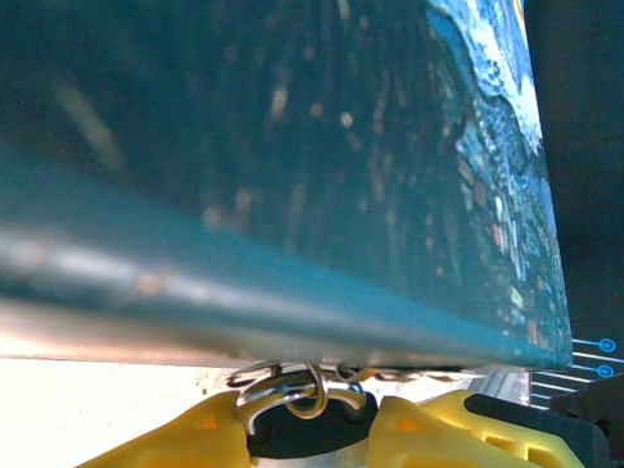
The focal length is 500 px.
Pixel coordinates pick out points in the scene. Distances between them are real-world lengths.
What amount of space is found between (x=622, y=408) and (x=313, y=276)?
0.466 ft

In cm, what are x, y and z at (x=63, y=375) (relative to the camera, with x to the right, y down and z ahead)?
(-6.0, 3.4, 11.9)

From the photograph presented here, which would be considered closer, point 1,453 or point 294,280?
point 294,280

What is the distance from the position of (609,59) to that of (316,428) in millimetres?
575

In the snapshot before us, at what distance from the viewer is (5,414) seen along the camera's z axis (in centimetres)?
10.8

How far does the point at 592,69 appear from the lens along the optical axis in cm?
52.9

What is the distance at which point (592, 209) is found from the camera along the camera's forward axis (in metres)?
0.568

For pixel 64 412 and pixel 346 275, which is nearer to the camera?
pixel 346 275

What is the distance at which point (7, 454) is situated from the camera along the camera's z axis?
0.109 meters

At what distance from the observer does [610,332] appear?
0.596m

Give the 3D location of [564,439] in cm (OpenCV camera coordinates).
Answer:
(6.6, 5.4, 12.9)

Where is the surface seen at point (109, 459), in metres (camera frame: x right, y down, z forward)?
(-0.028, 0.031, 0.067)

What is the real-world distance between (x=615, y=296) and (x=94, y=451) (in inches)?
24.10

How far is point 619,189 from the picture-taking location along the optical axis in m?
0.548

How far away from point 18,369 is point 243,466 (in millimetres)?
71

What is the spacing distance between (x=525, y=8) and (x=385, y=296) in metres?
0.588

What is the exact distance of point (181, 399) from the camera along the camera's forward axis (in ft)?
0.498

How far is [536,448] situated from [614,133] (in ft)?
1.679

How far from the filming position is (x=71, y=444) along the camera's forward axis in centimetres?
12.2

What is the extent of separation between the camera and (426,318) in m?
0.073
